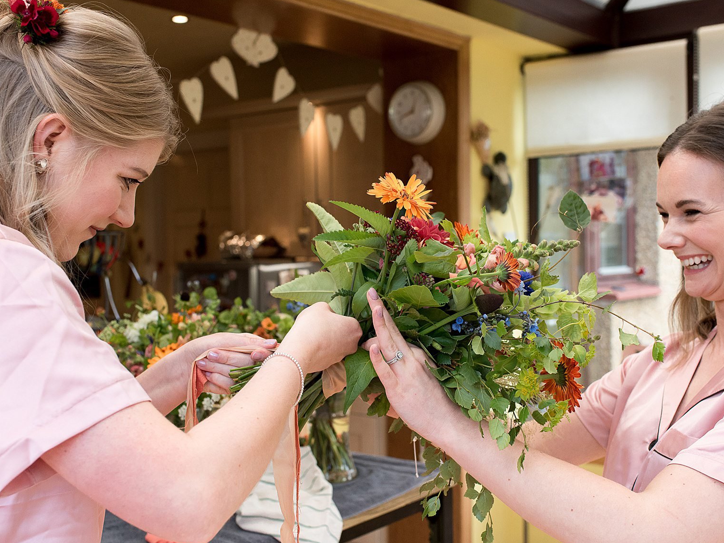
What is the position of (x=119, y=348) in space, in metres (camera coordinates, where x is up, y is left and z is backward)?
(-0.22, 0.70, -2.28)

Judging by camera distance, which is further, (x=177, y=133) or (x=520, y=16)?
(x=520, y=16)

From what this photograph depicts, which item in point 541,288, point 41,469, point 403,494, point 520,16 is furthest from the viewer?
point 520,16

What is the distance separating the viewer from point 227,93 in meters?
5.63

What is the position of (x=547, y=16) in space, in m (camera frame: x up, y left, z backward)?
(1.15, -0.83, -3.49)

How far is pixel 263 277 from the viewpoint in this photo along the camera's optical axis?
4428mm

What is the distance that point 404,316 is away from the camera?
121cm

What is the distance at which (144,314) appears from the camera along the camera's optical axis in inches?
92.5

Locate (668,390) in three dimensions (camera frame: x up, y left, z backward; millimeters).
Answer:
(-223, -574, -1439)

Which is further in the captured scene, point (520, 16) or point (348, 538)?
point (520, 16)

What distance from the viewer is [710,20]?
12.0 feet

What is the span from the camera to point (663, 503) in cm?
111

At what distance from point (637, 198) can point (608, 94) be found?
556 mm

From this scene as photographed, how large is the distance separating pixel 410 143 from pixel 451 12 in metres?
0.75

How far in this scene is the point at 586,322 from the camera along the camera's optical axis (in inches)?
46.5

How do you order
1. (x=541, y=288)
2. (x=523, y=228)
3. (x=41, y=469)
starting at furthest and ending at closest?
(x=523, y=228), (x=541, y=288), (x=41, y=469)

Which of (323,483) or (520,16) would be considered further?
(520,16)

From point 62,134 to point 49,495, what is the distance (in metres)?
0.45

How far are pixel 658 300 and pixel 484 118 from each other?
1300 millimetres

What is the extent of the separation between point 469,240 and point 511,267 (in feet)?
0.39

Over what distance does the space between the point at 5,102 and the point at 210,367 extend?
53cm

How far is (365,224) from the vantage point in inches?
53.8

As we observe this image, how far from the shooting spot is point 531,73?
4.24 metres
